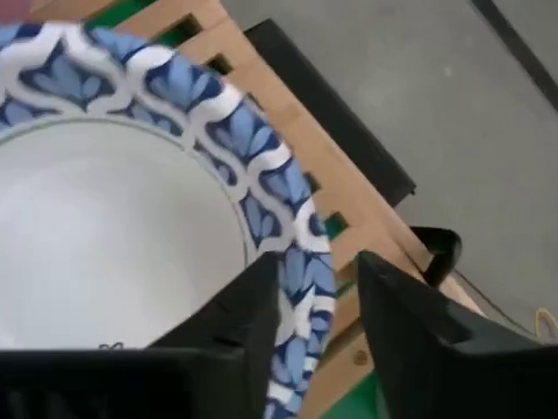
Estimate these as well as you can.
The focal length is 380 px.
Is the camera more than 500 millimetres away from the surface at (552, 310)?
yes
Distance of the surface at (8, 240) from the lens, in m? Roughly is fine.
roughly 0.18 metres
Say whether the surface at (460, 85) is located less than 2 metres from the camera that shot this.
yes
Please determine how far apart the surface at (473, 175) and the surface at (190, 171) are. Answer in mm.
roughly 1172 millimetres
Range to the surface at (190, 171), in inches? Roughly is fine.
roughly 7 inches
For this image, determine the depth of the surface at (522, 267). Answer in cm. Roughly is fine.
roughly 116 centimetres
